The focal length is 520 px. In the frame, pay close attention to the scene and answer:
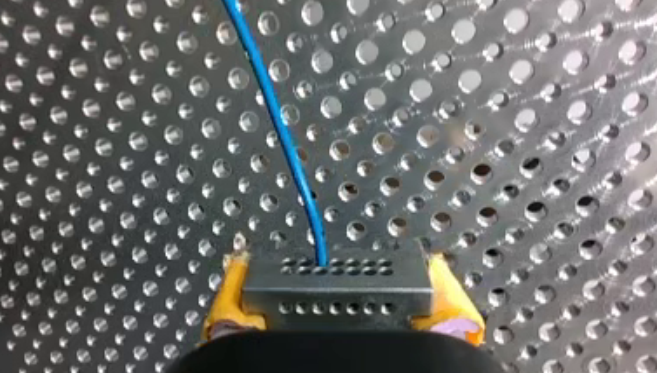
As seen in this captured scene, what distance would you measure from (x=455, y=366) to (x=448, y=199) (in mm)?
160

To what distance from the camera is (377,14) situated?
0.720ft

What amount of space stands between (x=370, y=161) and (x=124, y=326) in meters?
0.174

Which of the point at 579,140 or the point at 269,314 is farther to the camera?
the point at 579,140

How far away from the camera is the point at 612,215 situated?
0.723 ft

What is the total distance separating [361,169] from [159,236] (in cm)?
11.4

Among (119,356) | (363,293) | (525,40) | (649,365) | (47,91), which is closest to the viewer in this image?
(363,293)

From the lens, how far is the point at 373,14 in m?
0.220

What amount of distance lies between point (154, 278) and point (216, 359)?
0.719 feet

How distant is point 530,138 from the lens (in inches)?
8.63

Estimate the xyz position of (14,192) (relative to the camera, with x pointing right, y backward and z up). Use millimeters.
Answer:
(-171, -288, -3)

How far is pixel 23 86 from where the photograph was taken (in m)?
0.268

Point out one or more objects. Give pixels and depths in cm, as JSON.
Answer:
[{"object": "perforated table", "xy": [523, 112], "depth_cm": 21.7}]

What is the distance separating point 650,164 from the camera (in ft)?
0.694

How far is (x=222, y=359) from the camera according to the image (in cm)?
7.9

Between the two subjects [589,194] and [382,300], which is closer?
[382,300]

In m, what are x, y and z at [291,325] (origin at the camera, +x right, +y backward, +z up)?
(-0.008, -0.115, -0.031)

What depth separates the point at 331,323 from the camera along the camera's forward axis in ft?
0.373
